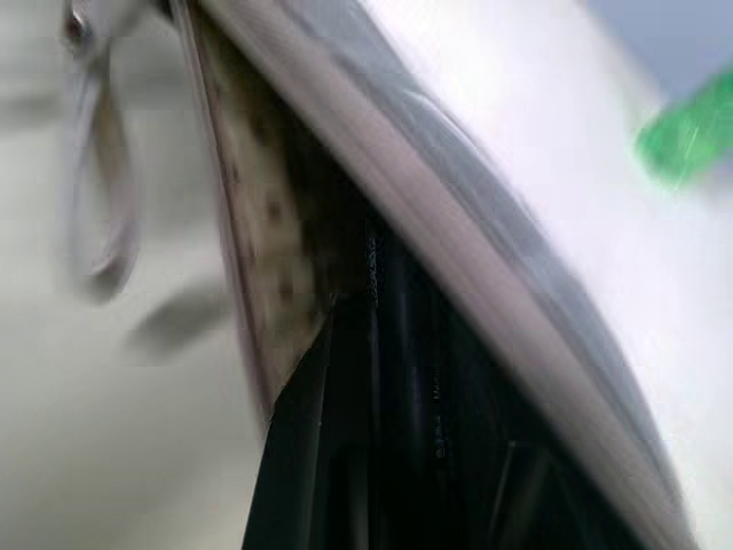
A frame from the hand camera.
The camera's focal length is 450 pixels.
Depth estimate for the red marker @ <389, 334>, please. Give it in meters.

I'd estimate 0.078 m.

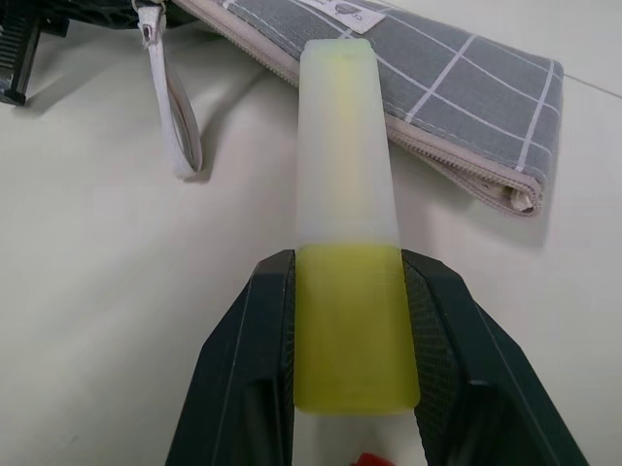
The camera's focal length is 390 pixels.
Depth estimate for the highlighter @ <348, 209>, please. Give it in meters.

I'd estimate 0.097 m.

